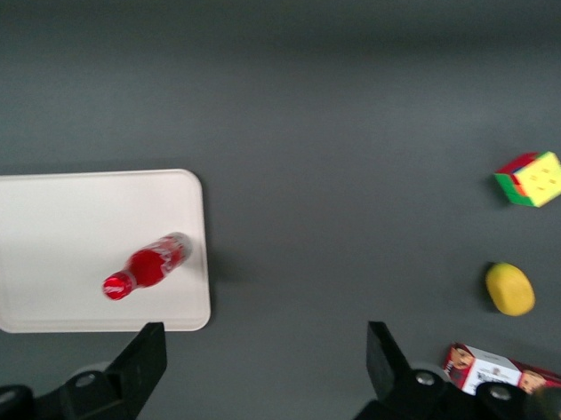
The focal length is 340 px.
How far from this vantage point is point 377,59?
504mm

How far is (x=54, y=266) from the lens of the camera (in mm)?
570

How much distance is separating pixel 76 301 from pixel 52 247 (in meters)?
0.099

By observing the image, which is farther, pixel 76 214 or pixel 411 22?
pixel 76 214

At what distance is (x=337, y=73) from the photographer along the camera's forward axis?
1.671 ft

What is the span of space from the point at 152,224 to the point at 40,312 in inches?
10.07

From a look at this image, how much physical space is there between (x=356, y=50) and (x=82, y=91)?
0.424 m

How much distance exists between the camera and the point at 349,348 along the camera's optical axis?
56.5cm

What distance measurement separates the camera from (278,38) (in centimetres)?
50.7

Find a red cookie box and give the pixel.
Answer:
(492, 370)

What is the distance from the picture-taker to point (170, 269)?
0.466 meters

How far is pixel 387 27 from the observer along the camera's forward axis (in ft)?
1.634

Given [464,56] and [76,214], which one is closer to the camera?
[464,56]

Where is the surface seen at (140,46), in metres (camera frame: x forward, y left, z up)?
(0.518, 0.213, 0.248)

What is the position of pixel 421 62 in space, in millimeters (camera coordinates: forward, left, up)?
(502, -209, 219)

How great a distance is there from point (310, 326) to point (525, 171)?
0.391 meters

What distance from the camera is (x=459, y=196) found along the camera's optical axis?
0.524m

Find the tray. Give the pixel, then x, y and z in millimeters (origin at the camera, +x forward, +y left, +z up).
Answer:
[59,220], at (558, 361, -17)

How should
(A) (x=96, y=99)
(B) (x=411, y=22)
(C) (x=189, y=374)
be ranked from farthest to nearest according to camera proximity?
(C) (x=189, y=374) > (A) (x=96, y=99) > (B) (x=411, y=22)
